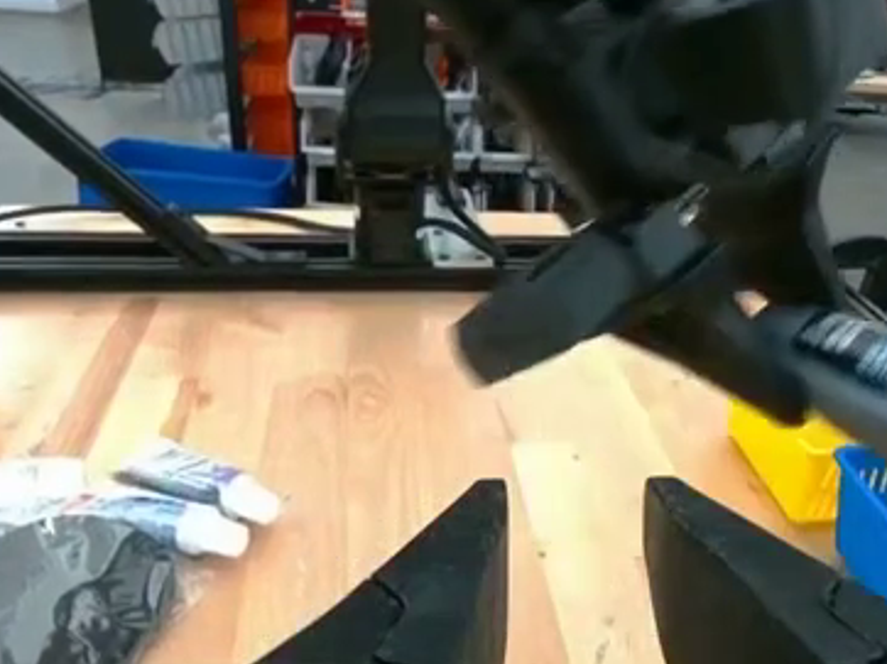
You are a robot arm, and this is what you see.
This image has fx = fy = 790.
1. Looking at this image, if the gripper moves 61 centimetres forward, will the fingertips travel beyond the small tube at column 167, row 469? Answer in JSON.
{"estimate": true}
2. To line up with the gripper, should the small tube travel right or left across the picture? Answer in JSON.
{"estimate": "right"}
